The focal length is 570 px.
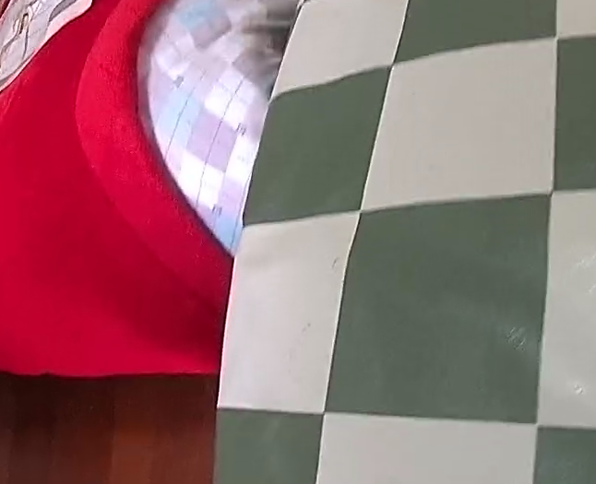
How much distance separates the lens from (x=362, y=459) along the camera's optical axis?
0.564 ft

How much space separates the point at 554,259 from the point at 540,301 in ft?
0.048

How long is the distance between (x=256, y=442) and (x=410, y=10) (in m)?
0.210

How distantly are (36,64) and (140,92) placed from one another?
0.165 metres

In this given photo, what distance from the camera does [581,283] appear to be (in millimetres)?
155

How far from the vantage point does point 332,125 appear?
0.829 feet

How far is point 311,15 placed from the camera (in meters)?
0.312

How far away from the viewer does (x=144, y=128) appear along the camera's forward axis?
0.336m

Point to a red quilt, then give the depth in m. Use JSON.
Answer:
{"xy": [26, 136], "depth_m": 0.387}

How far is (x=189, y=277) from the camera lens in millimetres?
397

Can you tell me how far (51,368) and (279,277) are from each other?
0.596 meters

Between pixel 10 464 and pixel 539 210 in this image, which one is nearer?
pixel 539 210

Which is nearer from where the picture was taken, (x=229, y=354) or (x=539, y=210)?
(x=539, y=210)

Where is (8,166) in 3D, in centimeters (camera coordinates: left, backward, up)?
(22.9, -40.3, 7.2)

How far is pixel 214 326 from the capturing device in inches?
17.92

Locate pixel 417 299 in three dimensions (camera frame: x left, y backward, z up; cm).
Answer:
(-4.0, -18.6, -1.9)

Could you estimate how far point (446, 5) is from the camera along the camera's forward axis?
0.829 ft

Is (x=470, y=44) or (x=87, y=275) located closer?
(x=470, y=44)
